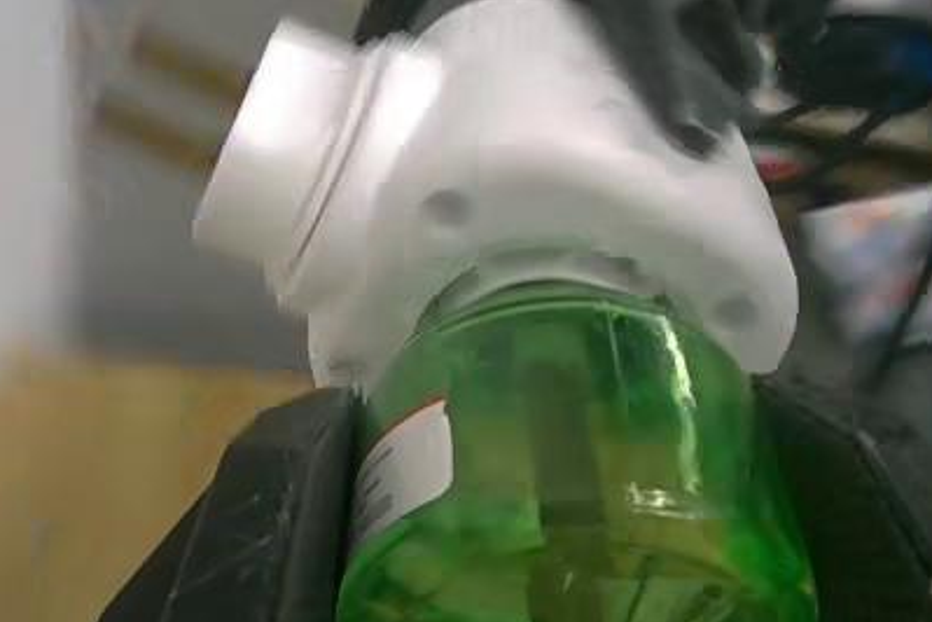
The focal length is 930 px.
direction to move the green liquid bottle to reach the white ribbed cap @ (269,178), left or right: left
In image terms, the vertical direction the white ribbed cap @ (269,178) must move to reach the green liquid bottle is down.
